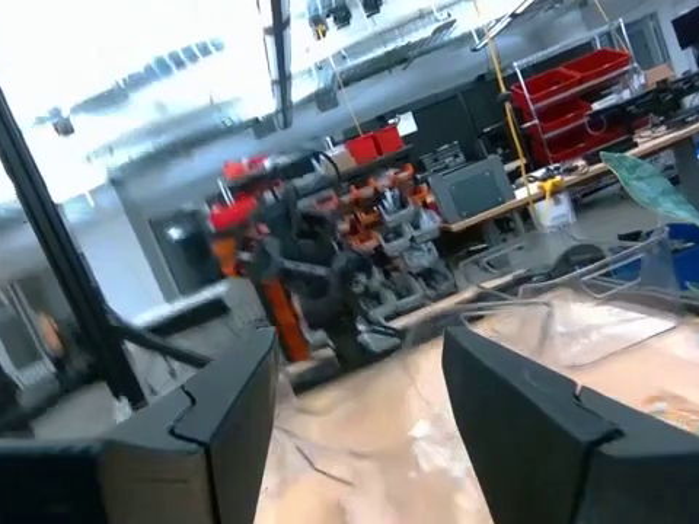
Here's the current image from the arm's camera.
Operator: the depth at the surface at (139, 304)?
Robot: Around 15.7 ft.
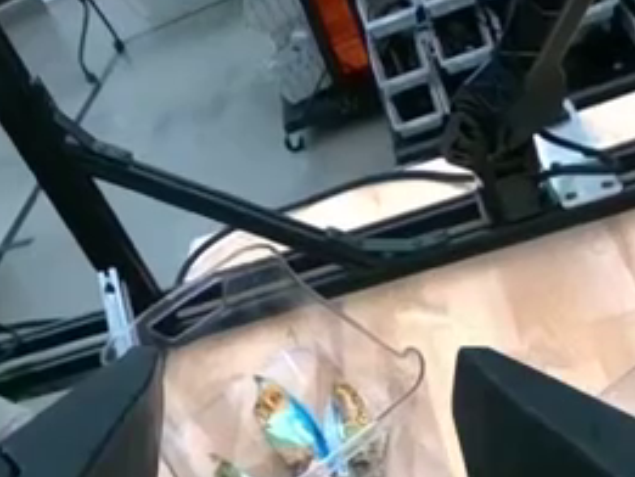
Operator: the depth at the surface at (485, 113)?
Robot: Around 2.1 ft.
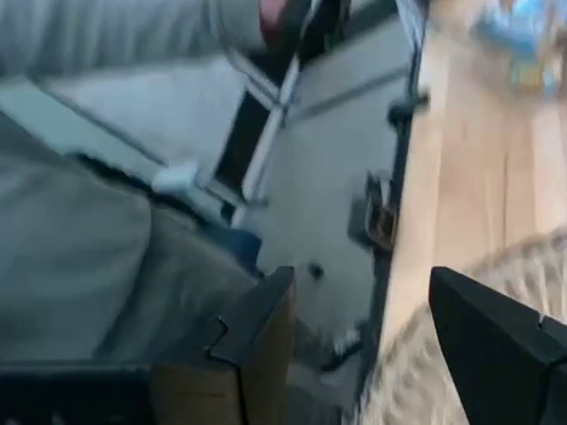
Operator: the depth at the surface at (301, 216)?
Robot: Around 6.7 ft.
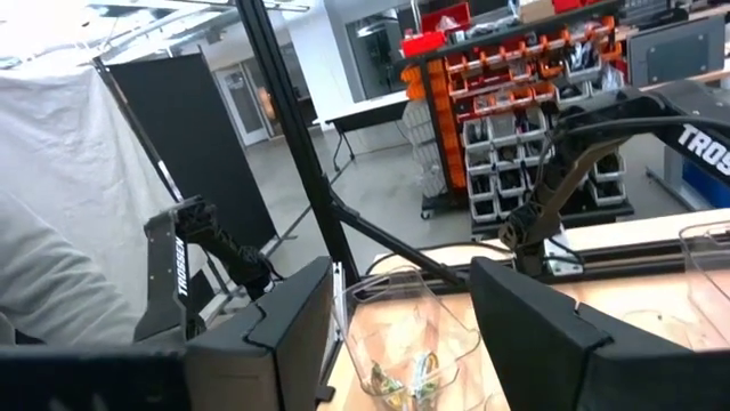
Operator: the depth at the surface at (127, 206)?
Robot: Around 7.0 ft.
